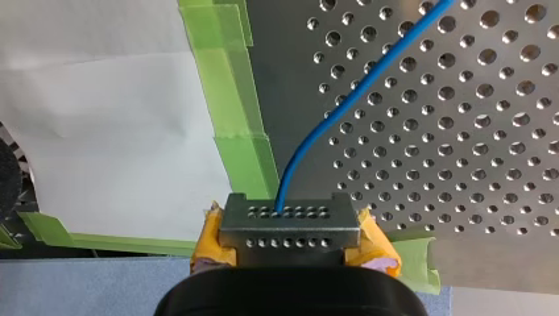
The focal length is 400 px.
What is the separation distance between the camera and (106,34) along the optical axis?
276 millimetres

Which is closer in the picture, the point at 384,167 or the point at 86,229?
the point at 384,167

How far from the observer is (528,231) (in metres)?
0.279

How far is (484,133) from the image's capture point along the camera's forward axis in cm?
24.2

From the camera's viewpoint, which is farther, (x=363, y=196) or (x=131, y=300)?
(x=131, y=300)

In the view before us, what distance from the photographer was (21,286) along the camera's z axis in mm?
474

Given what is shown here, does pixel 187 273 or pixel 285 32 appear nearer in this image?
pixel 285 32

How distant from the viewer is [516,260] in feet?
0.979

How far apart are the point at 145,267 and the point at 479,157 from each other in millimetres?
354

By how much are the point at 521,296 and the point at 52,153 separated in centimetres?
45.1

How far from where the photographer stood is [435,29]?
0.702ft

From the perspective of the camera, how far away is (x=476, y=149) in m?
0.253

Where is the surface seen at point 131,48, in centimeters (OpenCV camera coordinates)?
(-10.4, -8.4, 27.6)

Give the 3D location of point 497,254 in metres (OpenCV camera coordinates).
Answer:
(0.163, 0.064, 0.300)

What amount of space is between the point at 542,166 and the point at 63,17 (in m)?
0.331

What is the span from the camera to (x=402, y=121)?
0.252 metres

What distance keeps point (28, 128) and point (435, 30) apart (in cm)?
36.5
